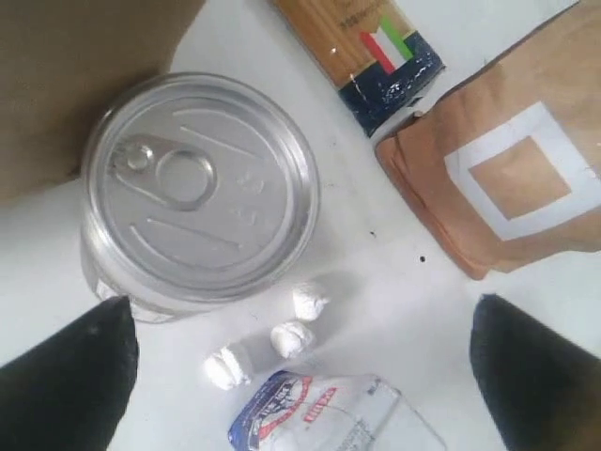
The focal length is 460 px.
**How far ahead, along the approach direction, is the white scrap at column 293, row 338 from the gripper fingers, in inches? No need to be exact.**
4 in

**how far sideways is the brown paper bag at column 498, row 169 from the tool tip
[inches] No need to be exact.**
4 in right

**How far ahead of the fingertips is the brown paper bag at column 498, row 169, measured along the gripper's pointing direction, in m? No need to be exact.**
0.15 m

